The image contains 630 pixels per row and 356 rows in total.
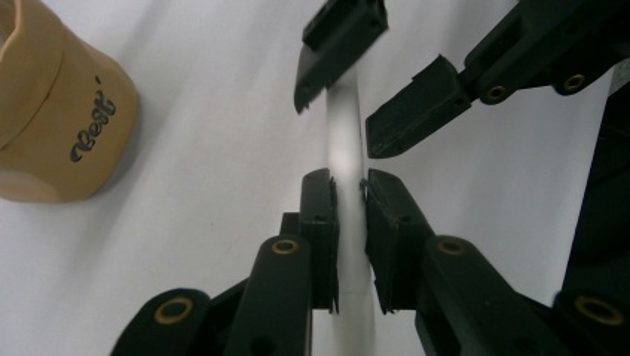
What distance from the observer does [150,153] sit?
0.590 feet

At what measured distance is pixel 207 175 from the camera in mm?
177

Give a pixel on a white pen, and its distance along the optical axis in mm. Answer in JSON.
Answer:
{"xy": [342, 134], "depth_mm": 102}

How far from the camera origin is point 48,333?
0.526 ft

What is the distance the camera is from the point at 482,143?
181mm

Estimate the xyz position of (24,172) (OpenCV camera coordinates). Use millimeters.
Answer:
(-120, -2, 131)

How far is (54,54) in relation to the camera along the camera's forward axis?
0.400 ft

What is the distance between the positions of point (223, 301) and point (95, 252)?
0.142 meters

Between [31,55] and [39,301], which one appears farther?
[39,301]

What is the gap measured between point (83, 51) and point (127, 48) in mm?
59

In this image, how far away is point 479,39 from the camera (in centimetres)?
19.4

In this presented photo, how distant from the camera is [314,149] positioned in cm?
18.0

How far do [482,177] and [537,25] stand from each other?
0.098 m

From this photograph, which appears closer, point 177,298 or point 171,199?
point 177,298

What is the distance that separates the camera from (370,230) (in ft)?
0.302

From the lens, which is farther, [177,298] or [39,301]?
[39,301]

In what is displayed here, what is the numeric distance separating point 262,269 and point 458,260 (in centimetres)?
4.0

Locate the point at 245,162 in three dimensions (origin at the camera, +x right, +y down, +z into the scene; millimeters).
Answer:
(-39, -9, 179)
